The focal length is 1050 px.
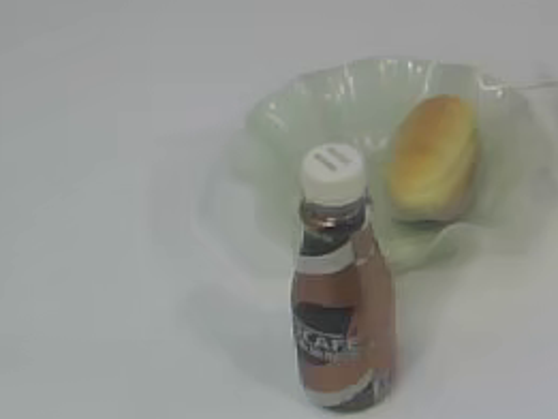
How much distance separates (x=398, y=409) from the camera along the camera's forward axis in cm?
60.7

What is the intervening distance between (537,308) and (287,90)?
24.9 centimetres

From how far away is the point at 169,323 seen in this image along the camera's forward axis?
0.681 m

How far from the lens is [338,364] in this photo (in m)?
0.577

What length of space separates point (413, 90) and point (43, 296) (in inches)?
11.97

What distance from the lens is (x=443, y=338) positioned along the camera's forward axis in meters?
0.645

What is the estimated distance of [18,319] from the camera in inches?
27.51

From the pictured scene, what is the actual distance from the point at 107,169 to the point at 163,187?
0.050m

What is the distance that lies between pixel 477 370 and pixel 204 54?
16.43 inches

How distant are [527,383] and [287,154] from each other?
0.250 metres

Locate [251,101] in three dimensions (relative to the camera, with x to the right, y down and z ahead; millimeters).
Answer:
(-22, -87, 860)

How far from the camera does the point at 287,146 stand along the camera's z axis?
0.763m

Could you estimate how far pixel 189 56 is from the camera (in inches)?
36.12

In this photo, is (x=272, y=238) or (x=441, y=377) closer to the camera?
(x=441, y=377)

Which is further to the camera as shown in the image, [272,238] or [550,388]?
[272,238]

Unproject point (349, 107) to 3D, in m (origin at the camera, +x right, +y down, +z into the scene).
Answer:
(0.053, -0.077, 0.793)

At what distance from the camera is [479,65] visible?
0.869m

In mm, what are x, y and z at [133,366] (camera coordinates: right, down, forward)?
(-88, 96, 656)

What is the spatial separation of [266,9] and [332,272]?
0.476m

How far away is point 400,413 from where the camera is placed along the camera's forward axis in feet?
1.986
